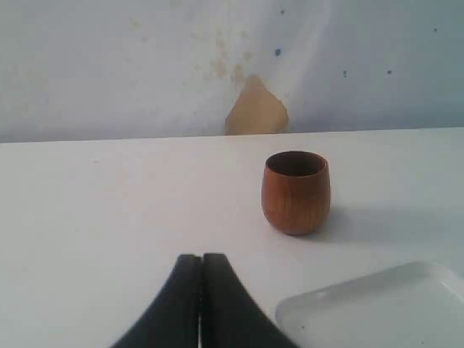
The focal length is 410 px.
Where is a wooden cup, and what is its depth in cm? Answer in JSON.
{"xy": [295, 189], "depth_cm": 41.8}
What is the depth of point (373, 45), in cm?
68.3
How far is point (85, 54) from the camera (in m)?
0.731
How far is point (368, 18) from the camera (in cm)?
66.7
